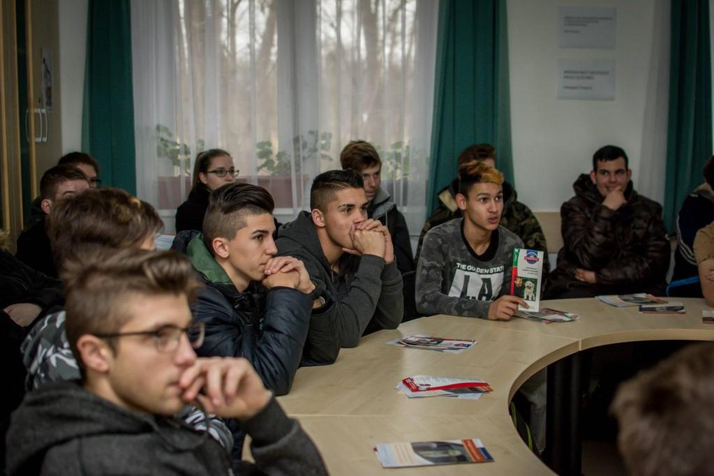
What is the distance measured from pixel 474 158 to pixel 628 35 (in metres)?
1.62

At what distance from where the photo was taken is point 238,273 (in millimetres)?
2426

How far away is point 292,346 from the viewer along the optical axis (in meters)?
2.12

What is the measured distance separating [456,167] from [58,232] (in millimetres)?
3717

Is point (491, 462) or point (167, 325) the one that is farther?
point (491, 462)

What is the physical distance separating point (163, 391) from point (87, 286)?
0.73 feet

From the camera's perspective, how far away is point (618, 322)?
3.12 m

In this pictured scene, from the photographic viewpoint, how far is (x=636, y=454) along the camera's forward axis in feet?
3.20

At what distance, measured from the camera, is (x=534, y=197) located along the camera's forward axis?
5.53 m

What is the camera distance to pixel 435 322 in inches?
122

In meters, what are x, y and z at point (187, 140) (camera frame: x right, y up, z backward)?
(-1.17, 0.67, -5.18)

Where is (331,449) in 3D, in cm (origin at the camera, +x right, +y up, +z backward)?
(-6, -49, -172)

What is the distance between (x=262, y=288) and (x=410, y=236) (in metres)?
2.93

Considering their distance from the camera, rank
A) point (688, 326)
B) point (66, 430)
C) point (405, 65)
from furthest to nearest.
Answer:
point (405, 65)
point (688, 326)
point (66, 430)

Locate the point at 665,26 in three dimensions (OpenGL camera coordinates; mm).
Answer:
(2246, 1537, -5457)

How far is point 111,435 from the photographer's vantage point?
1207 mm

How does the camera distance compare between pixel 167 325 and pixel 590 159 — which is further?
pixel 590 159

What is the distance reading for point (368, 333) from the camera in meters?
2.94

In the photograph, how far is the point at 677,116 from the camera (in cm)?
545

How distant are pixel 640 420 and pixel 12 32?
409cm

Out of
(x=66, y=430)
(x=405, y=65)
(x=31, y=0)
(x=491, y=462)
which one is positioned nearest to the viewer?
(x=66, y=430)

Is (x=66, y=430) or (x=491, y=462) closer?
(x=66, y=430)

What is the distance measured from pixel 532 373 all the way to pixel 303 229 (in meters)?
1.02
